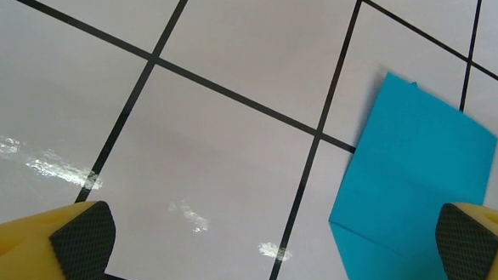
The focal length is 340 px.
Which way must you shift to be aligned with the slim cyan-blue paper plane: left or right?
=> Right.
What's the along-axis gap between the gripper tips and the slim cyan-blue paper plane? Round it. Say it as you would aloud.
=> Eleven centimetres.
